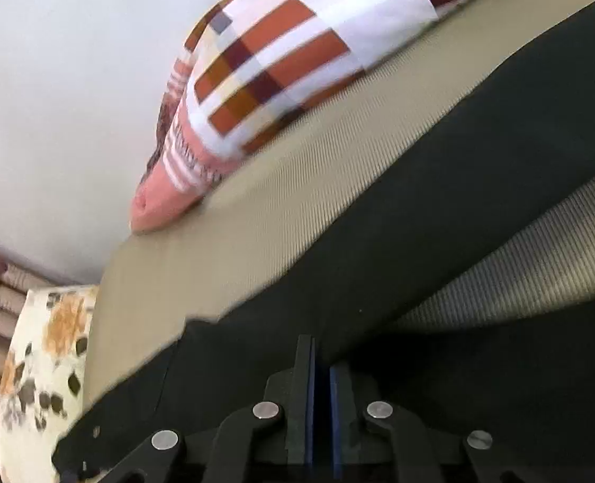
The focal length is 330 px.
How far would I have to move to get from the point at (x=531, y=178) to the point at (x=263, y=228) in a straight line? Reply in plain English. Answer: Measured in 3D, the distance from the point at (x=531, y=178) to the point at (x=263, y=228) is 24.6 cm.
which one closer to camera, the point at (x=531, y=178) or the point at (x=263, y=228)? Reply in plain English. Answer: In the comparison between the point at (x=531, y=178) and the point at (x=263, y=228), the closer to the camera is the point at (x=531, y=178).
how much behind the point at (x=225, y=365) is the point at (x=308, y=11)
Reply in plain English. Answer: Depth-wise, the point at (x=308, y=11) exceeds the point at (x=225, y=365) by 7.6 cm.
